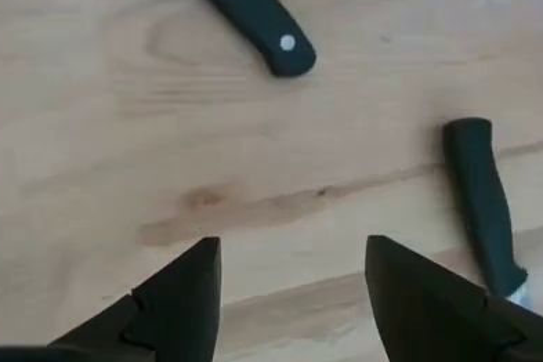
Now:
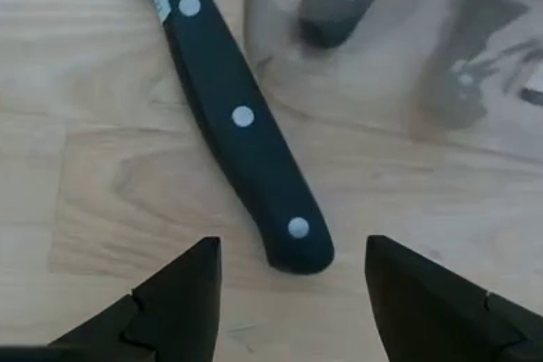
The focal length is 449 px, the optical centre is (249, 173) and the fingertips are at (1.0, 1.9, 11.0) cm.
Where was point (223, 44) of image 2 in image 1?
out of view
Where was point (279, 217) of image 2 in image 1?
[273, 39]
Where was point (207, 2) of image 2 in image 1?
out of view
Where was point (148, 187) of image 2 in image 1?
[171, 42]
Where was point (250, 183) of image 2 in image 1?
[247, 18]
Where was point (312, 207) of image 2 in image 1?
[295, 25]
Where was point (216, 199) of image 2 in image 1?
[224, 39]
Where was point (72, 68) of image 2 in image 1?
out of view
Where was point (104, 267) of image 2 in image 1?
[160, 108]
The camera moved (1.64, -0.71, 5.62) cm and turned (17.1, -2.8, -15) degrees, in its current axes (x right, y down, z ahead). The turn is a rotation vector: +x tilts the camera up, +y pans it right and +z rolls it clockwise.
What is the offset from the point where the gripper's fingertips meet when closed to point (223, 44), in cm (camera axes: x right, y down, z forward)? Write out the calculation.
Same point in image 1: out of view, so can't triangulate
Depth ≈ 14.0 cm
Right of the camera = (x - centre x) · depth / focal length = (223 - 249) · 14.0 / 449 = -0.8 cm
Down from the camera = (y - centre y) · depth / focal length = (44 - 173) · 14.0 / 449 = -4.0 cm
Offset = (right, down, depth) - fingertips = (-0.8, -4.0, 14.0) - (1.0, 1.9, 11.0) = (-1.8, -5.9, 3.0) cm
Between the fingers? no
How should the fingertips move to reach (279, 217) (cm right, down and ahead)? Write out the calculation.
Same point in image 1: (273, 39)
Lens distortion: small
With the camera's turn undone = (273, 39) rotated by (-17.1, 2.8, 15) degrees = (309, 188)
Shift in x = 309 - 279 = 30 px
Pixels from centre = 309 - 249 = 60 px
Depth = (focal length · move right - pixels from centre · move ahead) / shift = (449 · 1.64 - 60 · 5.62) / 30 = (736.36 - 337.2) / 30 = 399.16 / 30 = 13.3 cm
Right of the camera = (x - centre x) · depth / focal length = (279 - 249) · 13.3 / 449 = 0.9 cm
Down from the camera = (y - centre y) · depth / focal length = (217 - 173) · 13.3 / 449 = 1.3 cm
Offset = (right, down, depth) - fingertips = (0.9, 1.3, 13.3) - (1.0, 1.9, 11.0) = (-0.1, -0.6, 2.3) cm
Between the fingers? no
